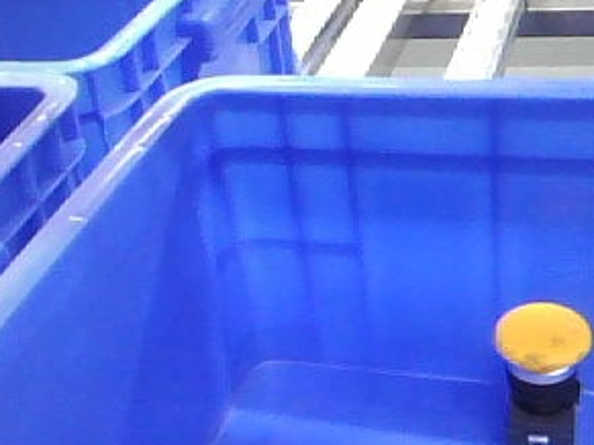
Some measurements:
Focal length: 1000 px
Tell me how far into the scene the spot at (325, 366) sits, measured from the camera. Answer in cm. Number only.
52
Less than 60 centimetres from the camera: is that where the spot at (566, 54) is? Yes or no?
no
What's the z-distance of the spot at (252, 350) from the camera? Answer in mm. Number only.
523
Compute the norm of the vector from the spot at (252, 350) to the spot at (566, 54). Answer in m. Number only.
0.64
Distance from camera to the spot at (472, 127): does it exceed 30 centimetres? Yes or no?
yes
